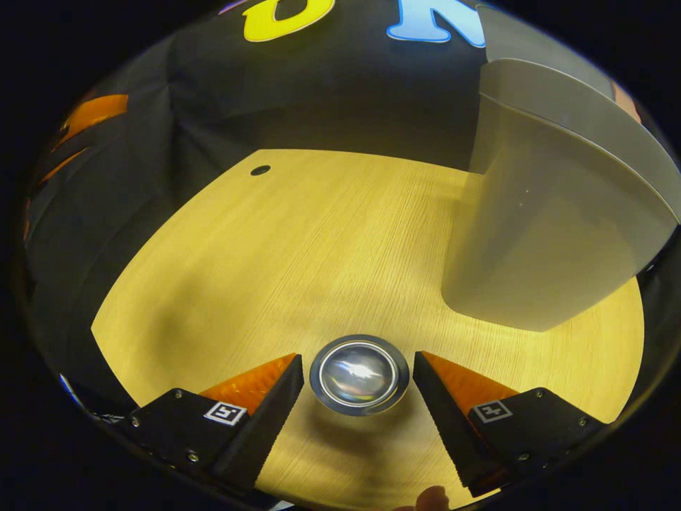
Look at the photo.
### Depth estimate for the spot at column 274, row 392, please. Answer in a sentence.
It's 95 millimeters away.

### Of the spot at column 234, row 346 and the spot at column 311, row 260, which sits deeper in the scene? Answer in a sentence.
The spot at column 311, row 260 lies farther out.

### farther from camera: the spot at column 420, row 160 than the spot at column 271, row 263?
yep

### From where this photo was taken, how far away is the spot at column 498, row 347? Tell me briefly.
Somewhere near 198 millimeters.

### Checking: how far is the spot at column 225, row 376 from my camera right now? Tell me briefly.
Close to 221 millimeters.

